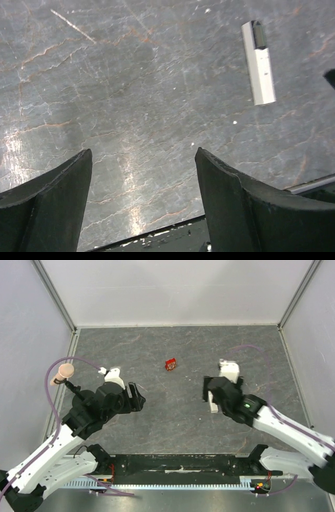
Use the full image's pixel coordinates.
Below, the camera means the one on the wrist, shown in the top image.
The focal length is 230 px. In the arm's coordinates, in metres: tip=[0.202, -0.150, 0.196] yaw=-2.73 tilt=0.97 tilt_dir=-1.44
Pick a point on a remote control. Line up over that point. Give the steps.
Remote control: at (259, 63)
Spot straight below the gripper: (97, 145)
Error right in the image ≈ 0.287 m
Error up in the image ≈ 0.145 m
Image right, in the arm's axes = (cos(yaw), sin(yaw)) = (cos(-2.73), sin(-2.73)) = (-0.916, -0.400)
Image up, in the arm's axes = (-sin(yaw), cos(yaw)) = (0.400, -0.916)
Move = error right × image right + error up × image up = 0.287 × (-0.916, -0.400) + 0.145 × (0.400, -0.916) = (-0.205, -0.248) m
New position = tip + move = (0.202, -0.150) + (-0.205, -0.248) = (-0.003, -0.398) m
Length of the move = √((-0.205)² + (-0.248)²) = 0.322 m
Lined up before moving (within 0.02 m)? 0.322 ≥ 0.02, so no
